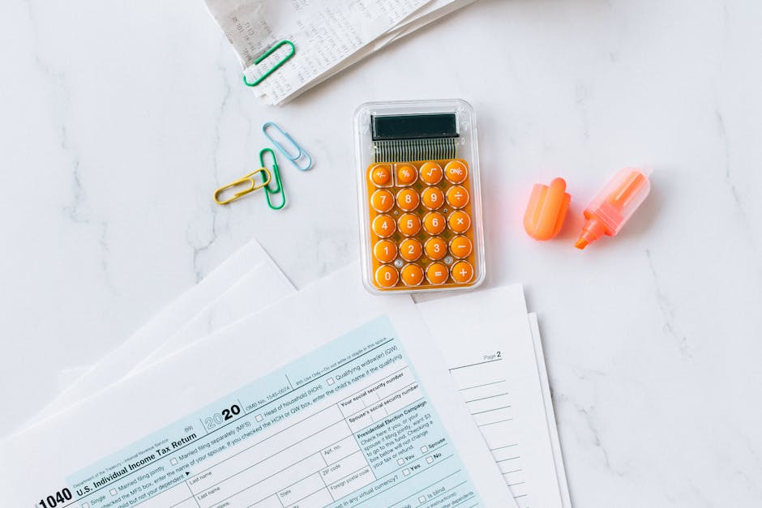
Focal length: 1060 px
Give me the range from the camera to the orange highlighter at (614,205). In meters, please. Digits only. 0.483
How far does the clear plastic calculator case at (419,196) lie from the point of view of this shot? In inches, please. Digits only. 19.2
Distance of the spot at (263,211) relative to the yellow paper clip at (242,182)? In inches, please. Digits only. 0.6
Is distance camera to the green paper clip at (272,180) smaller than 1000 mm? Yep.
